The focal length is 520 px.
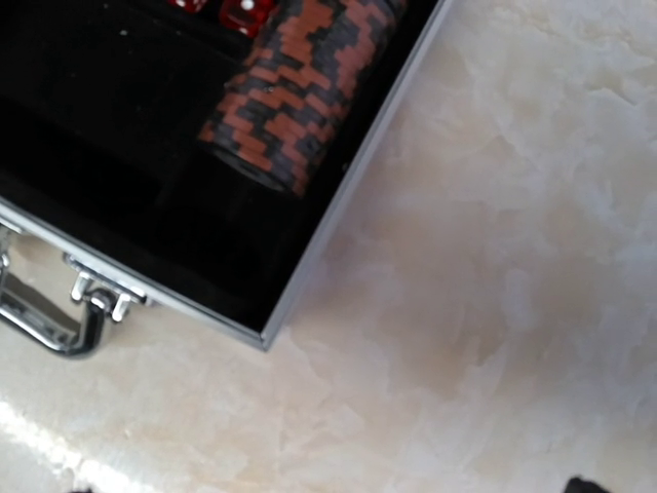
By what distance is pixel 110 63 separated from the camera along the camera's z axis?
0.181 metres

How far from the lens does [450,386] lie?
198 mm

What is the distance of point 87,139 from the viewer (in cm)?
17.8

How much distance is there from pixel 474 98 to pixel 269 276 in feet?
0.371

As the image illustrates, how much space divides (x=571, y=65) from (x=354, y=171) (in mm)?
124

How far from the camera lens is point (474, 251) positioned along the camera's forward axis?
0.663 ft

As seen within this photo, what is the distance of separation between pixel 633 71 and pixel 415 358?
0.548 ft

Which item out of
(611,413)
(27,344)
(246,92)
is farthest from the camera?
(611,413)

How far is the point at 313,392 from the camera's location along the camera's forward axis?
192mm

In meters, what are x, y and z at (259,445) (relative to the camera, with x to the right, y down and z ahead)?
(-0.024, 0.074, 0.189)

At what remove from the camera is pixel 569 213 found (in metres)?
0.208

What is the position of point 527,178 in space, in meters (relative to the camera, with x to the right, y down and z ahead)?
(0.084, -0.028, 0.206)

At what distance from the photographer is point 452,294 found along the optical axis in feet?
0.657

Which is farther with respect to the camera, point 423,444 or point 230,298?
point 423,444

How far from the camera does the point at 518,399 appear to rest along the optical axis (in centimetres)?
20.2

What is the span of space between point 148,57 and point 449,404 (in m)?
0.175

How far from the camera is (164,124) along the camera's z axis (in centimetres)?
18.2

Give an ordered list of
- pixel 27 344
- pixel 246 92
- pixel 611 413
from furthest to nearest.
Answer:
1. pixel 611 413
2. pixel 27 344
3. pixel 246 92

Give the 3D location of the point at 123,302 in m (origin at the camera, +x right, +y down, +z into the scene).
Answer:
(-0.063, 0.017, 0.158)

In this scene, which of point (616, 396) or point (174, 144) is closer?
point (174, 144)

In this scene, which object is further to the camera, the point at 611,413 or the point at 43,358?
the point at 611,413

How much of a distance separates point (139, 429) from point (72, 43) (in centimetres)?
14.8

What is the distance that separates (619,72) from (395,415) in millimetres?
182
